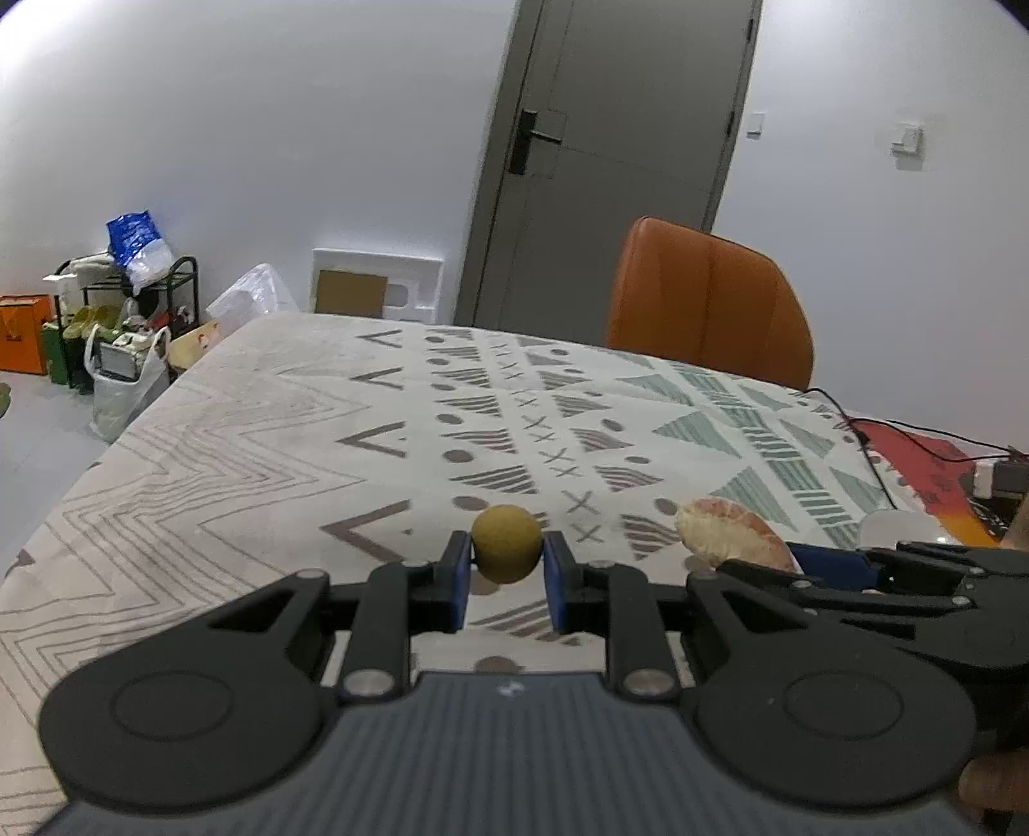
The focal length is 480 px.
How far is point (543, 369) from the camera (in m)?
0.424
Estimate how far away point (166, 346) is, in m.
1.215
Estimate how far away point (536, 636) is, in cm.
18.8
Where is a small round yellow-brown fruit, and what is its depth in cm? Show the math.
Position in the image: (505, 532)
Opposite edges: (506, 505), (506, 583)
Span in pixels = 583 − 505 = 78 px
Real span ≈ 2.5 cm
Depth = focal length × real span ÷ span in pixels = 480 × 2.5 ÷ 78 = 15.4 cm
